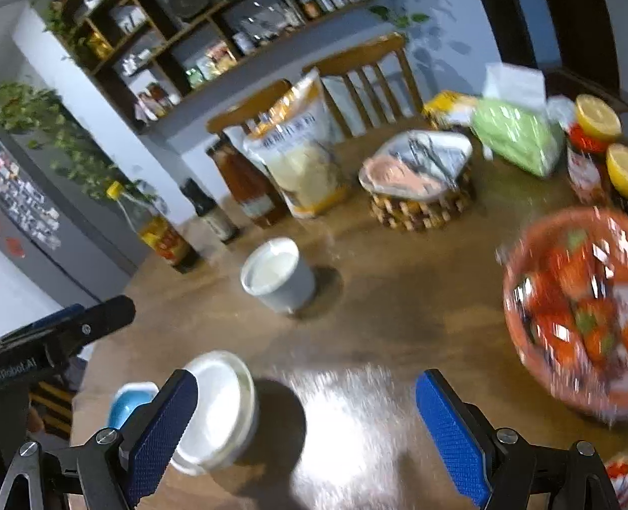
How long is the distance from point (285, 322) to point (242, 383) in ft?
0.41

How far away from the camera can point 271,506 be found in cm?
22.6

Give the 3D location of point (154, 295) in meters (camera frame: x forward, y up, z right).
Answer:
(0.642, -0.086, -0.367)

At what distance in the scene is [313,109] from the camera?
1.441ft

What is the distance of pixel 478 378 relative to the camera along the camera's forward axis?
22.9cm

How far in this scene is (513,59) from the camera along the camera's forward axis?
137.2 cm

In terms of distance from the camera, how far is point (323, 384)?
303 millimetres

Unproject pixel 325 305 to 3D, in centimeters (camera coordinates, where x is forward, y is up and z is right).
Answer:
(37.8, -6.2, 1.4)

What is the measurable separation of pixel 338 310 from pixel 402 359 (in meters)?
0.10

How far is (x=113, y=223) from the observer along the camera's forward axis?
52.32 inches

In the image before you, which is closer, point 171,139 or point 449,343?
point 449,343

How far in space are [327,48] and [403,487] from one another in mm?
1497

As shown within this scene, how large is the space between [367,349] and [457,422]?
0.24m

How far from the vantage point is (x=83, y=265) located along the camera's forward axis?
4.256ft

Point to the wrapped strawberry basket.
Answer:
[598,311]

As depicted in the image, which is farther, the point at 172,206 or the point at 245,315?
the point at 172,206

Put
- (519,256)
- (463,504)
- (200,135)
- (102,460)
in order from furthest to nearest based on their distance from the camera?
(200,135) > (519,256) > (463,504) > (102,460)

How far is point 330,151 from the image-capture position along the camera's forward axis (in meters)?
0.47
